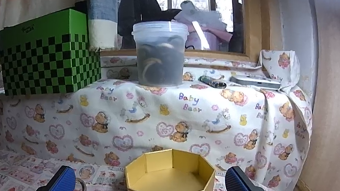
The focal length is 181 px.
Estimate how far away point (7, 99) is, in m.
0.294
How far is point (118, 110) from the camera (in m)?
0.282
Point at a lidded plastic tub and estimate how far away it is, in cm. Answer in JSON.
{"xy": [159, 53], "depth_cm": 26.5}
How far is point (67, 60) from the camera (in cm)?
23.9
